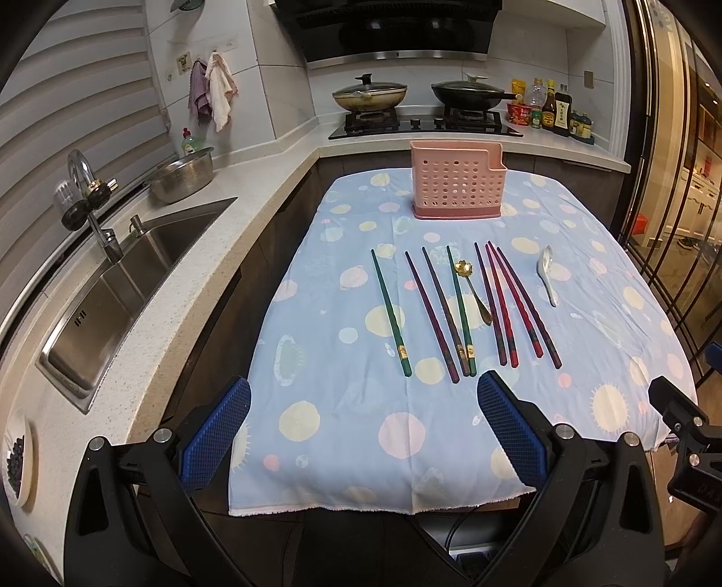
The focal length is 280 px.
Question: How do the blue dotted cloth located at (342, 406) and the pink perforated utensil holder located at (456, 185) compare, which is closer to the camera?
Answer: When the blue dotted cloth located at (342, 406) and the pink perforated utensil holder located at (456, 185) are compared by distance to the camera, the closer is the blue dotted cloth.

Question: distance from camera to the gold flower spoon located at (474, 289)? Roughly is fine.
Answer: The depth of the gold flower spoon located at (474, 289) is 38 cm.

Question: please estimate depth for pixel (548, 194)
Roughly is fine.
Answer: The distance from the camera to pixel (548, 194) is 58 cm.

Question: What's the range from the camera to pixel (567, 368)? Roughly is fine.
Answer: The range from the camera to pixel (567, 368) is 26 cm.

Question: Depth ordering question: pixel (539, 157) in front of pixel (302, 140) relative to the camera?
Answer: Yep.

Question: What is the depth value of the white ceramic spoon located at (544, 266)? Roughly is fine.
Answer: The camera sees the white ceramic spoon located at (544, 266) at a depth of 38 cm.

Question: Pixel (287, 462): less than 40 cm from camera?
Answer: Yep.

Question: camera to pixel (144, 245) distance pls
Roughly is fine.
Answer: The camera sees pixel (144, 245) at a depth of 63 cm.

